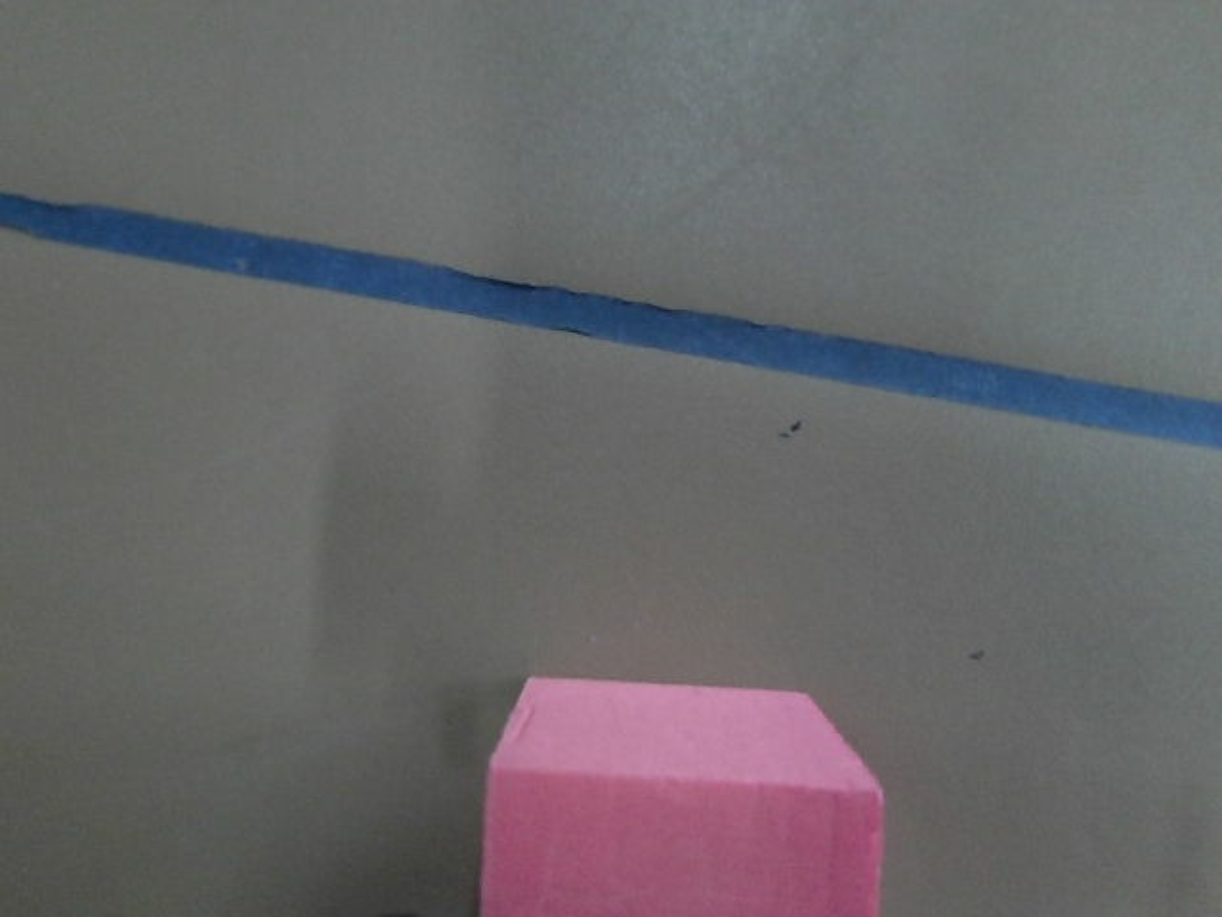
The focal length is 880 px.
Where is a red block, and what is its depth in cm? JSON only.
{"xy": [646, 801], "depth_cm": 13.6}
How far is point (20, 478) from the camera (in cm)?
20.0
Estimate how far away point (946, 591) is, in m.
0.196
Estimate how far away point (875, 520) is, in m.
0.197
